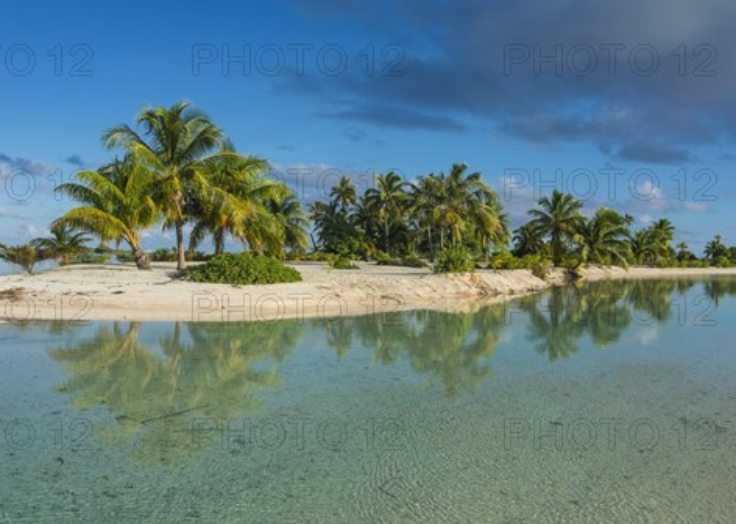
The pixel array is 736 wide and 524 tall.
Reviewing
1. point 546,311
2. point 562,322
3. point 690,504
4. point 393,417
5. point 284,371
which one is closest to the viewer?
point 690,504

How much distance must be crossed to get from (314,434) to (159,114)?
81.4 feet

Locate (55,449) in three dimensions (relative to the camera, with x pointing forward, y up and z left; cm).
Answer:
(684, -243, 405)

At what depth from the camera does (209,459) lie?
6.76 metres

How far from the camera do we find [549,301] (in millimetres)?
32037

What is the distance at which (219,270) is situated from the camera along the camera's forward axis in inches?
1004

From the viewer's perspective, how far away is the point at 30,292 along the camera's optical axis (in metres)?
21.1

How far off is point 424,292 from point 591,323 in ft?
32.2

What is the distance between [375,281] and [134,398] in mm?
20178

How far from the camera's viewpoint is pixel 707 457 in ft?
24.5

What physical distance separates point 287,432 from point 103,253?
1791 inches

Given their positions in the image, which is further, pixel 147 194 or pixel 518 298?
pixel 518 298

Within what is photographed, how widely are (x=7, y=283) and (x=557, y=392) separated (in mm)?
23471

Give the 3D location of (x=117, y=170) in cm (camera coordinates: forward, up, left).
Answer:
(3031, 528, 1448)

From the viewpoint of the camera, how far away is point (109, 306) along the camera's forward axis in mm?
20302

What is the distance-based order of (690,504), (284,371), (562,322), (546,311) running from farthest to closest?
(546,311), (562,322), (284,371), (690,504)

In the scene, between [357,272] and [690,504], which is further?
[357,272]

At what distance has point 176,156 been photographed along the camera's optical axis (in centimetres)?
2861

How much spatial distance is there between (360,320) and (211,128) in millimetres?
15298

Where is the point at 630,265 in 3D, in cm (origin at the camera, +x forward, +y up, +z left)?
(7871, -51, -3758)

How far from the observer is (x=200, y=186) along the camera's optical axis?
28795mm

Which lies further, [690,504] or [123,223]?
[123,223]

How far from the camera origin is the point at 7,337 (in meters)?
14.4
